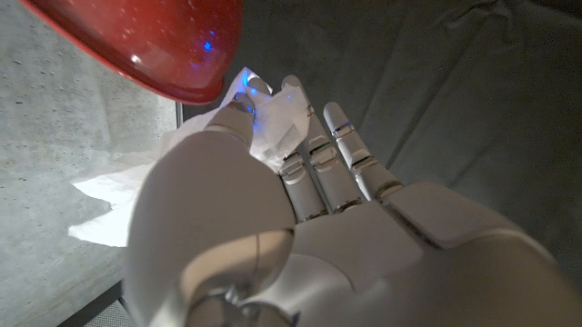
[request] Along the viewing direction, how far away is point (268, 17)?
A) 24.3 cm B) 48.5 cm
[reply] B)
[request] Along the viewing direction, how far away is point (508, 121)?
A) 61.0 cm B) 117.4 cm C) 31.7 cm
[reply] C)
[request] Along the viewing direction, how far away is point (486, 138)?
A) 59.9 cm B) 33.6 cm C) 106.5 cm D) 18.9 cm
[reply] B)
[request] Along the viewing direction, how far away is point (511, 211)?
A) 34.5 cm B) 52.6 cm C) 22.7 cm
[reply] A)
